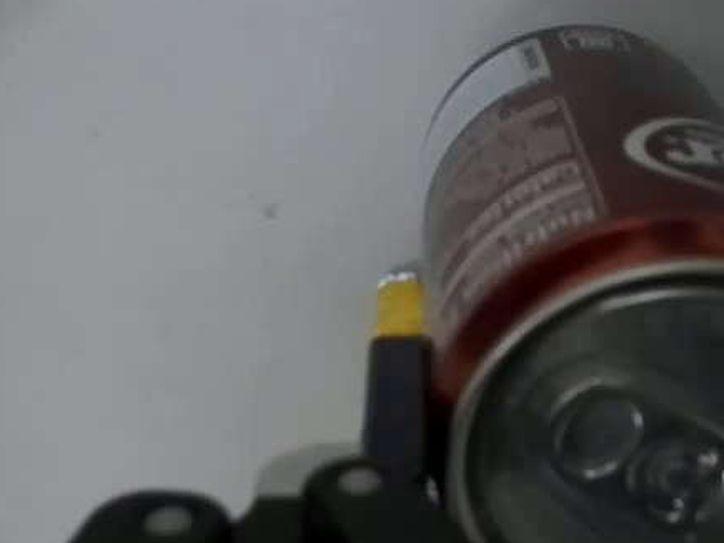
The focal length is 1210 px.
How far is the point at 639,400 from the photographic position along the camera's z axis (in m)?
0.144

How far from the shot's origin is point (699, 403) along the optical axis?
143 millimetres

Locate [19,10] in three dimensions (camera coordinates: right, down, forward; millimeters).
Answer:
(-62, -47, 222)

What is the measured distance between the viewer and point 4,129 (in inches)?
9.23

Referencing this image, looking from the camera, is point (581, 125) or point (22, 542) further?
point (22, 542)

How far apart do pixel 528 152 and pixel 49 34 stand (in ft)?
0.330

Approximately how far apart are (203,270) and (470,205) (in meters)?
0.089

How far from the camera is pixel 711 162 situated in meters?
0.158

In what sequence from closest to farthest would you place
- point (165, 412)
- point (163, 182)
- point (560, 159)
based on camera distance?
point (560, 159) < point (163, 182) < point (165, 412)

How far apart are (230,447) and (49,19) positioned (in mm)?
98

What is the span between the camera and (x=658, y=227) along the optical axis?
0.140 m

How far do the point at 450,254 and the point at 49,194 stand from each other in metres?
0.103

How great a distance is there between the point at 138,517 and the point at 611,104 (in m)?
0.096

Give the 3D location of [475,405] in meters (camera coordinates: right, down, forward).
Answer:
(0.014, 0.016, 0.145)

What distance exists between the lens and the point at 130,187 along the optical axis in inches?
9.40

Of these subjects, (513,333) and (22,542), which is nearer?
(513,333)

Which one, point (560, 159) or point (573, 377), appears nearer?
point (573, 377)

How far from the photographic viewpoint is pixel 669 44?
8.58 inches

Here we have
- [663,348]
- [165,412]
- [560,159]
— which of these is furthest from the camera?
[165,412]

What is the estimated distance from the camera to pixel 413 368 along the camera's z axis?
0.497 ft

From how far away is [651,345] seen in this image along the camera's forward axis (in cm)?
14.1

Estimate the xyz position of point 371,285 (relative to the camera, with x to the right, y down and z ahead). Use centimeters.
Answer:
(0.2, 0.3, 24.5)

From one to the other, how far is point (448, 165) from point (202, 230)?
67 mm
